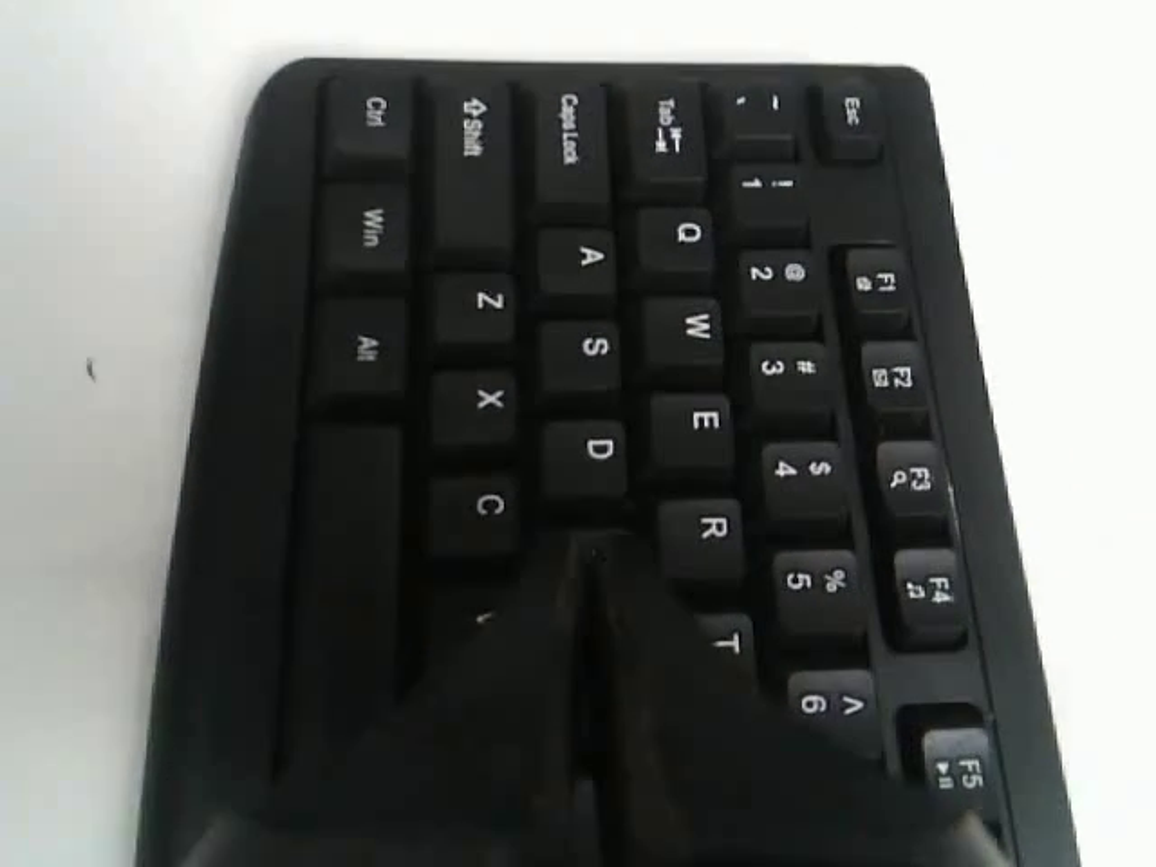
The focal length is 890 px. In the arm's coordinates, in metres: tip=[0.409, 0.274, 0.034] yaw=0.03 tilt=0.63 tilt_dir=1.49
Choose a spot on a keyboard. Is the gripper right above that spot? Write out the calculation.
Keyboard: at (488, 271)
Going straight down, the gripper lands at: (570, 646)
Offset right in the picture ≈ -0.015 m
Offset up in the picture ≈ 0.066 m
Picture right, in the arm's axes = (cos(yaw), sin(yaw)) = (cos(0.03), sin(0.03)) = (1.000, 0.030)
Picture up, in the arm's axes = (-sin(yaw), cos(yaw)) = (-0.030, 1.000)
Move = offset right * picture right + offset up * picture up = -0.015 * (1.000, 0.030) + 0.066 * (-0.030, 1.000) = (-0.017, 0.066) m
New position = tip + move = (0.409, 0.274) + (-0.017, 0.066) = (0.392, 0.340) m
Distance to move = sqrt((-0.017)^2 + 0.066^2) = 0.068 m
Lined up (within 0.02 m)? 0.068 >= 0.02, so no
